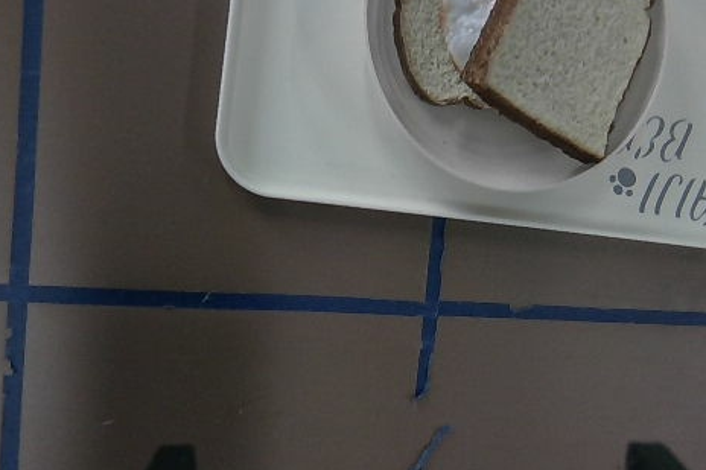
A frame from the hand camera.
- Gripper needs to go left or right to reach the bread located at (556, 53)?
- Right
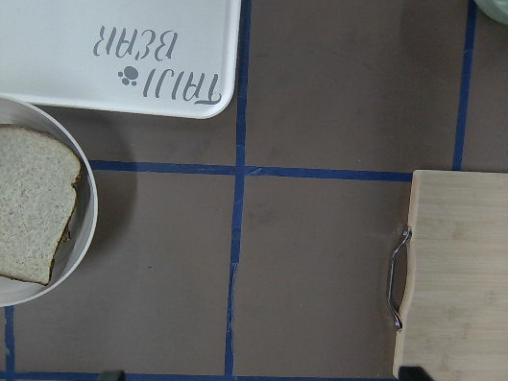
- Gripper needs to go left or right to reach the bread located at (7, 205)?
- Left
